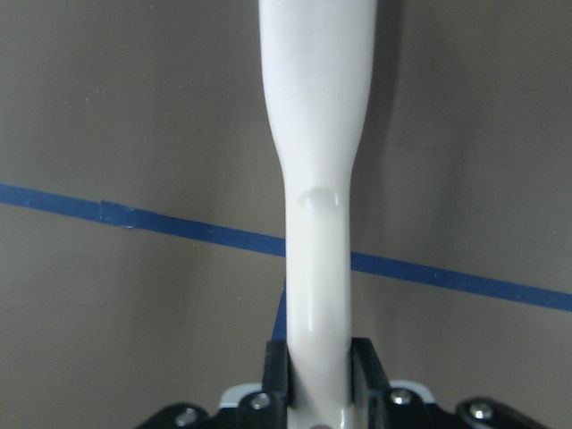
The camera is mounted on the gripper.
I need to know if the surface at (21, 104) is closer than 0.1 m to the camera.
no
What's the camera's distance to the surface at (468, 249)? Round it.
about 21 cm
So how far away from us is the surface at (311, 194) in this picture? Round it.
about 14 cm
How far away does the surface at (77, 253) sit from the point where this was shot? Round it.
about 21 cm
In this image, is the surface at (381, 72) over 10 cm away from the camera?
yes
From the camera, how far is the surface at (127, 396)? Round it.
about 23 cm
